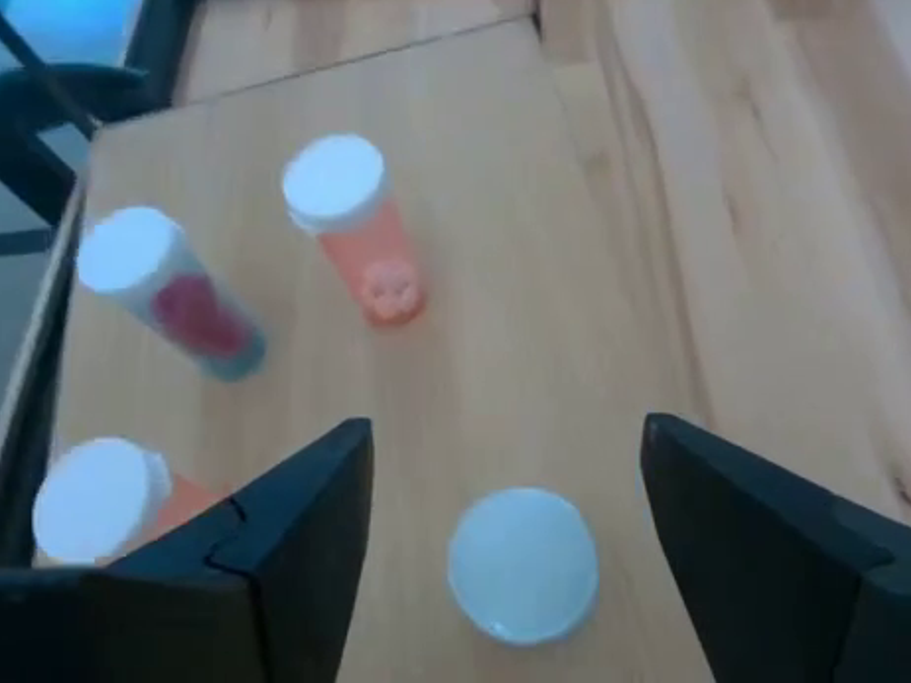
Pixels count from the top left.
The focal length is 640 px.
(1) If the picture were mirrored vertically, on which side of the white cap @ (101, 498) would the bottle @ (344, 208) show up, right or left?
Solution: right
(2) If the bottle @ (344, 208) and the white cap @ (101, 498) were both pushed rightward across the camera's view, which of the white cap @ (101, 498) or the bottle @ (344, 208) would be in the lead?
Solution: the bottle
